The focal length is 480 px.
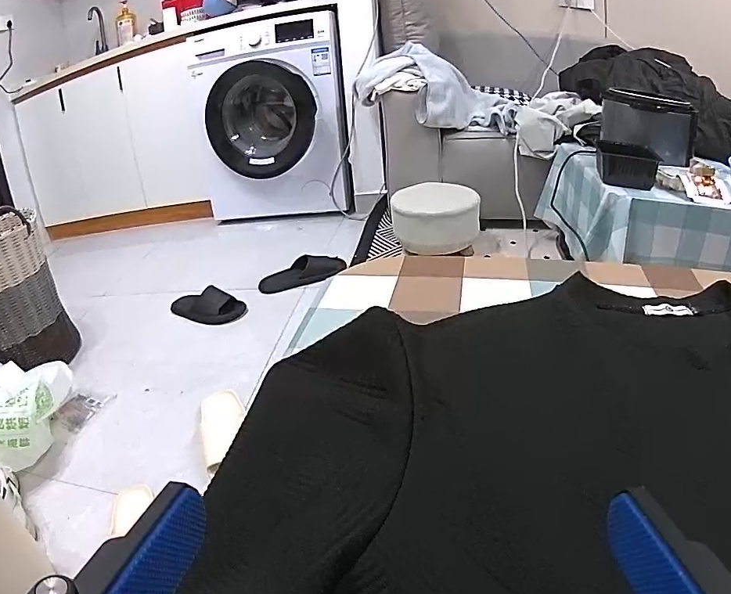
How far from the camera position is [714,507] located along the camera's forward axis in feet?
0.865

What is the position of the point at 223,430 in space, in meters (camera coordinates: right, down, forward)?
(-0.340, 0.309, 1.095)

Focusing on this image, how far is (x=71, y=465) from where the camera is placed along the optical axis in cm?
109.9

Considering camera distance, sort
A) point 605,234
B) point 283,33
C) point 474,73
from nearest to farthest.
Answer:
point 605,234 < point 283,33 < point 474,73

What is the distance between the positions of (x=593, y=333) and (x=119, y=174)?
275.4 cm

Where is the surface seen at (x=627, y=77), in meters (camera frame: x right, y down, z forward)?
(1.076, -0.968, 1.715)

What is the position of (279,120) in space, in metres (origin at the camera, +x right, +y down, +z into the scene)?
(-0.414, -0.842, 2.203)

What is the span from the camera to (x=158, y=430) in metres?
1.201

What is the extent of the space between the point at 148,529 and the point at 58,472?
4.390 feet

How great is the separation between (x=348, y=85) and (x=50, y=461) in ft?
6.194

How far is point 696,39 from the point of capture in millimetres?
2143

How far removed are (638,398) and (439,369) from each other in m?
0.185

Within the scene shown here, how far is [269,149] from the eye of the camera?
2.217 m

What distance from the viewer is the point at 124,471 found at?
42.32 inches

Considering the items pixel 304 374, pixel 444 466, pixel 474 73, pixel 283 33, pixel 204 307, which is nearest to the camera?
pixel 444 466

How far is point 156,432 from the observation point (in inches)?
47.07

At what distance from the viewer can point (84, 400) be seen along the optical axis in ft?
4.392

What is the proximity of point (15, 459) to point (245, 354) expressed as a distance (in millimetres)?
774

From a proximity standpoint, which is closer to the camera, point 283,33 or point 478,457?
point 478,457

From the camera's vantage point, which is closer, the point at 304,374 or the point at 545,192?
the point at 304,374

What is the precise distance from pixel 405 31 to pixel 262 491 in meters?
2.205

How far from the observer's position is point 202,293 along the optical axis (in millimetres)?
1832

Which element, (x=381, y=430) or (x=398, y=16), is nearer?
(x=381, y=430)
